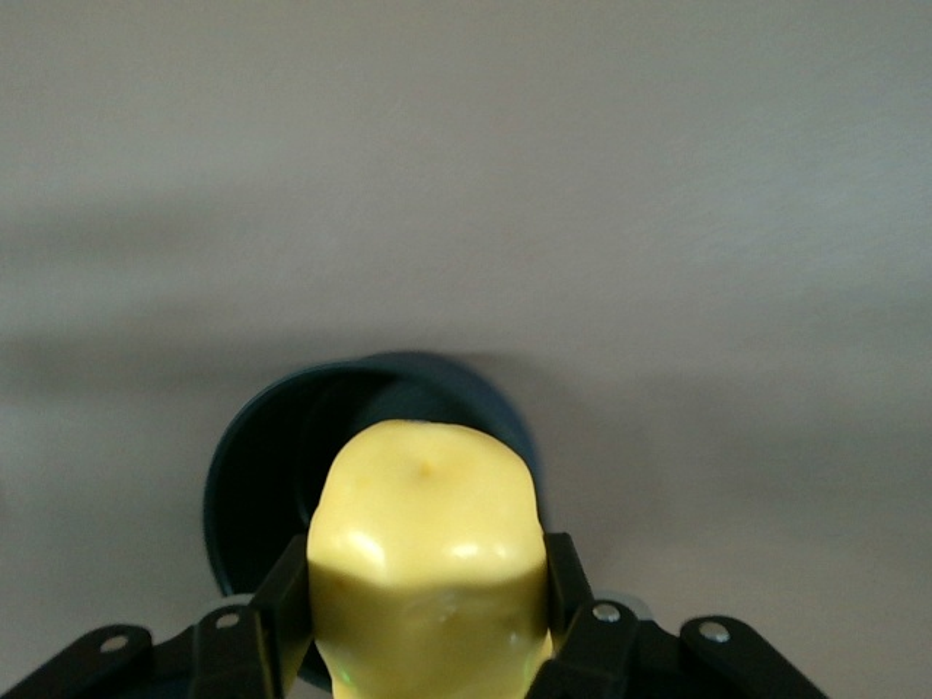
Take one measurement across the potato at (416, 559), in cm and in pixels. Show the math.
Real span ≈ 6.1 cm
Opposite edges: (307, 559), (546, 559)
Apparent span = 546 − 307 = 239 px
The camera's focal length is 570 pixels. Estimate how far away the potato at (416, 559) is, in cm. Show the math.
Distance from the camera = focal length × real span ÷ apparent span = 570 × 6.1 ÷ 239 = 14.5 cm
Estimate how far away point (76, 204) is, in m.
0.364
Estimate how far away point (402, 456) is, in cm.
15.4
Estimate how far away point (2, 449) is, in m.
0.398
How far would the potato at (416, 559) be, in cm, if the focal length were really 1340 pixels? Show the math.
Distance from the camera = focal length × real span ÷ apparent span = 1340 × 6.1 ÷ 239 = 34.2 cm
